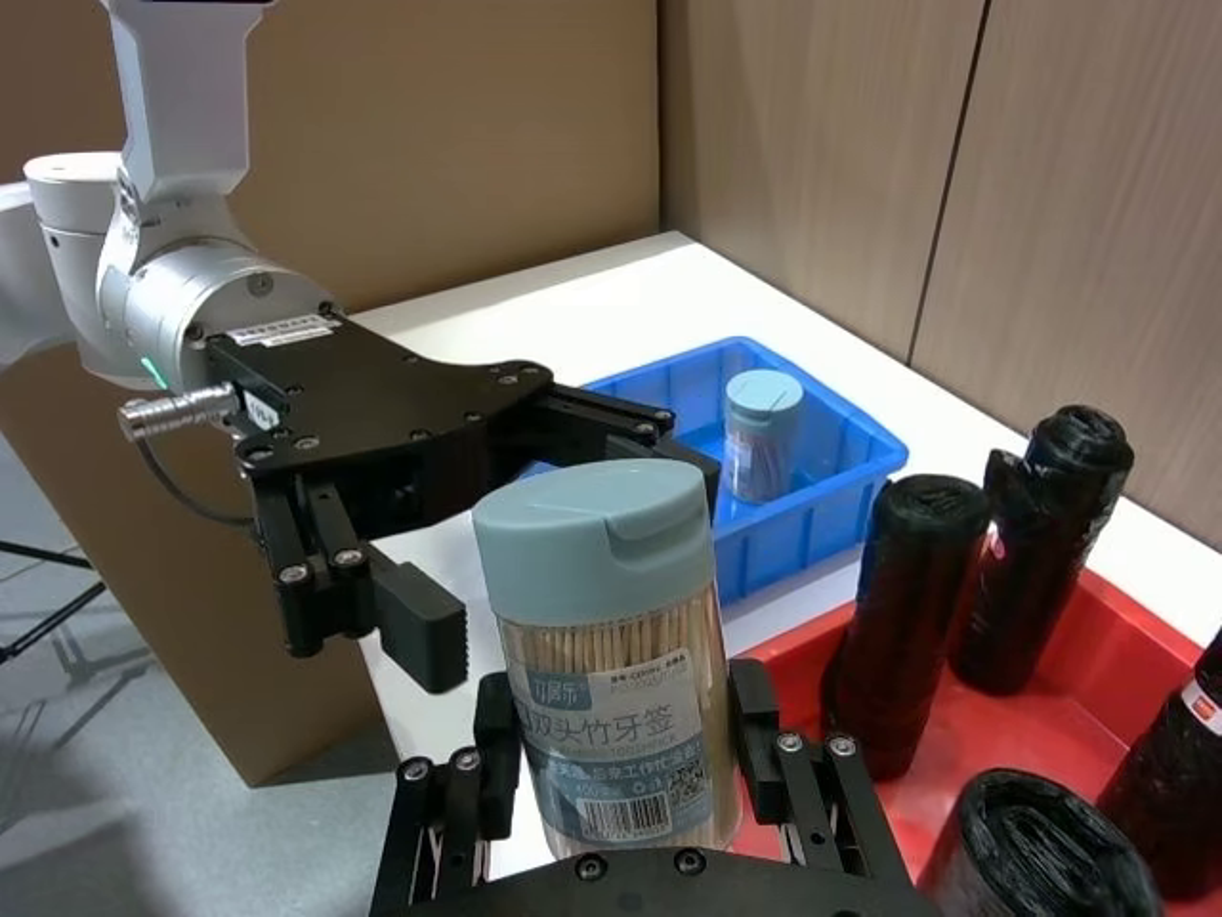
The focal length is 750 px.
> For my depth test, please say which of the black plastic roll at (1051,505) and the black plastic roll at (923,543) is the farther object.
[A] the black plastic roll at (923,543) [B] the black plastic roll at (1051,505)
[B]
